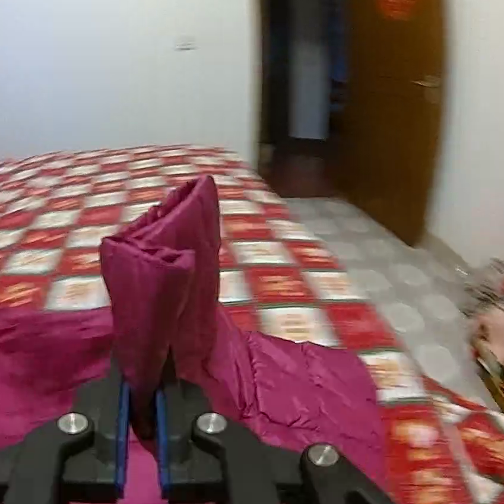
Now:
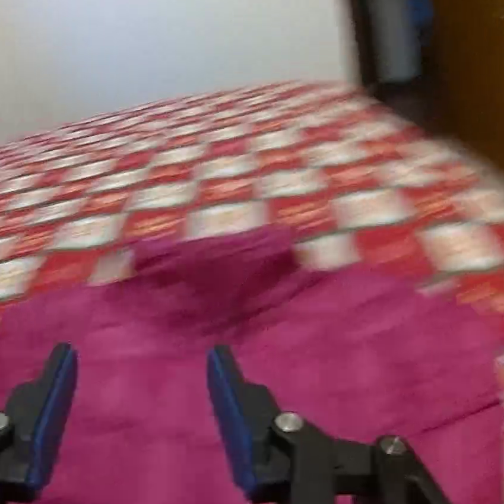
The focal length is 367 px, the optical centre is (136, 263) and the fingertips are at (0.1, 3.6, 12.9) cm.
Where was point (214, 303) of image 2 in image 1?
[45, 374]
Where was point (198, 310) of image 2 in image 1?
[33, 378]
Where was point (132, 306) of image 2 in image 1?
out of view
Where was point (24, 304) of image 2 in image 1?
out of view
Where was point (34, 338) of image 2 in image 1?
out of view
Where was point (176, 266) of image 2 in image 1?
[20, 337]
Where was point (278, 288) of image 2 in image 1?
[100, 363]
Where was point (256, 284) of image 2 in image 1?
[84, 359]
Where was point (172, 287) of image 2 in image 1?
[17, 354]
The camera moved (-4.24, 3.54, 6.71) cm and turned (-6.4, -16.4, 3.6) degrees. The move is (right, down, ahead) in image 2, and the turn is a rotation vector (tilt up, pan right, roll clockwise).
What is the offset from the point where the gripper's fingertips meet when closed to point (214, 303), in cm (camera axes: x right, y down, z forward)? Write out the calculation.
Match in image 1: (45, 374)
Lens distortion: too large to triangulate
Depth by eye: about 27.3 cm
Right of the camera = (x - centre x) * depth / focal length = (214 - 136) * 27.3 / 367 = 5.8 cm
Down from the camera = (y - centre y) * depth / focal length = (303 - 263) * 27.3 / 367 = 3.0 cm
From the fingertips = (right, down, depth) - fingertips = (5.8, 3.0, 27.3) - (0.1, 3.6, 12.9) = (5.7, -0.6, 14.4) cm
Between the fingers? no
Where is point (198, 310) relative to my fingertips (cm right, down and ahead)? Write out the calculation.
Match in image 1: (33, 378)
Lens distortion: too large to triangulate
Depth by eye: about 27.8 cm
Right of the camera = (x - centre x) * depth / focal length = (198 - 136) * 27.8 / 367 = 4.7 cm
Down from the camera = (y - centre y) * depth / focal length = (310 - 263) * 27.8 / 367 = 3.6 cm
From the fingertips = (right, down, depth) - fingertips = (4.7, 3.6, 27.8) - (0.1, 3.6, 12.9) = (4.6, 0.0, 14.9) cm
Between the fingers? no
